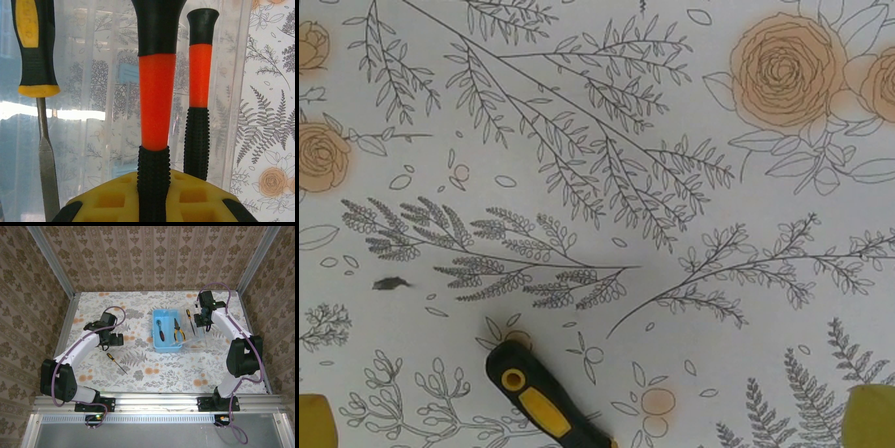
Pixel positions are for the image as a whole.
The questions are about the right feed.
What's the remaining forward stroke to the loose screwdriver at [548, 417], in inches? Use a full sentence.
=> To be level with the loose screwdriver at [548, 417], the gripper must still advance 2.6 in.
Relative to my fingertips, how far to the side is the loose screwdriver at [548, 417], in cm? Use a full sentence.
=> Taken left-right from the claw, the loose screwdriver at [548, 417] is located 1.3 cm to the left.
